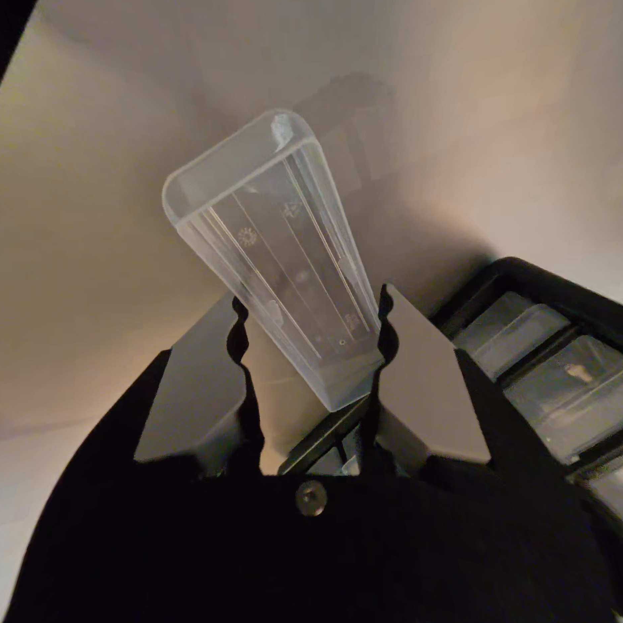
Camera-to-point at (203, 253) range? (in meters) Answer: 0.137 m
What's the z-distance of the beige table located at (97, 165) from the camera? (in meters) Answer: 0.110 m
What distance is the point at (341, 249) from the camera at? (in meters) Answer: 0.134 m
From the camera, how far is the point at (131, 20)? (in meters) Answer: 0.091 m
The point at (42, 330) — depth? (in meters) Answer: 0.141 m
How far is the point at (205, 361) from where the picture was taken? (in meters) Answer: 0.084 m
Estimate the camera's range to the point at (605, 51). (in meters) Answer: 0.130 m
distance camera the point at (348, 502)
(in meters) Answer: 0.049 m
